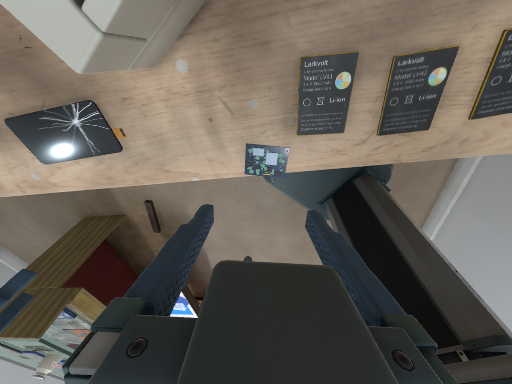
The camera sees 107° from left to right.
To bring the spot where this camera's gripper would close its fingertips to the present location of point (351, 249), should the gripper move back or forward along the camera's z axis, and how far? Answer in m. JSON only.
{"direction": "back", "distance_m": 0.057}

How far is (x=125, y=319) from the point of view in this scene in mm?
62

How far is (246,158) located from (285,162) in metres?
0.057

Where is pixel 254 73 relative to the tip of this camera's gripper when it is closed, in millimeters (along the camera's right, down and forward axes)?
(-5, -157, 50)

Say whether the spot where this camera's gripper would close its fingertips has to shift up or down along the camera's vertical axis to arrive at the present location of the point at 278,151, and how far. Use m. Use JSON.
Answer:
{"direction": "up", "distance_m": 0.079}

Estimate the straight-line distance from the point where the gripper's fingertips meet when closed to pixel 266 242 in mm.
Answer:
1483

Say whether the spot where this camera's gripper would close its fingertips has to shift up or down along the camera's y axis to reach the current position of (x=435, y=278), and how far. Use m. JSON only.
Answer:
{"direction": "down", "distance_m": 0.193}

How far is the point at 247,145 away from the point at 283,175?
0.235 ft

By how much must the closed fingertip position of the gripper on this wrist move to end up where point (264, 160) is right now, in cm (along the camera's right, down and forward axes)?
(0.9, -6.7, 11.1)

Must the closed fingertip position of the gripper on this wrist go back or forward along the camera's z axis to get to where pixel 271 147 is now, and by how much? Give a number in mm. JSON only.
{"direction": "forward", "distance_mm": 99}

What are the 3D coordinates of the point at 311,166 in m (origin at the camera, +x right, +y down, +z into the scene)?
(0.082, -0.038, 0.281)

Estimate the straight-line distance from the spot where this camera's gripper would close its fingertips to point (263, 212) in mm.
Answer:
1241

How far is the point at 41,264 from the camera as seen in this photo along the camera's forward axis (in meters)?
1.172

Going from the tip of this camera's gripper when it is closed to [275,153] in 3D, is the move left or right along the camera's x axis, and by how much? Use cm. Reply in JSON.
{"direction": "right", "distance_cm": 2.4}

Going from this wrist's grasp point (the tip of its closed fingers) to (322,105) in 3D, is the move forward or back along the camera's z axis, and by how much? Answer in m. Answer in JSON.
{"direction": "forward", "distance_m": 0.061}

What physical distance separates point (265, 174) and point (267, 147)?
0.140 feet

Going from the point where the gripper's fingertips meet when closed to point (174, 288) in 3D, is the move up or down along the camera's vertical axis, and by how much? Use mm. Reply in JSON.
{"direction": "down", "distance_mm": 23}

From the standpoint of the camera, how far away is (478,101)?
0.217 m

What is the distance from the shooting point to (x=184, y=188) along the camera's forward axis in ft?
4.311

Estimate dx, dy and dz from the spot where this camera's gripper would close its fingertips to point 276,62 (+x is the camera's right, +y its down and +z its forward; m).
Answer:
(0.019, -0.165, 0.043)
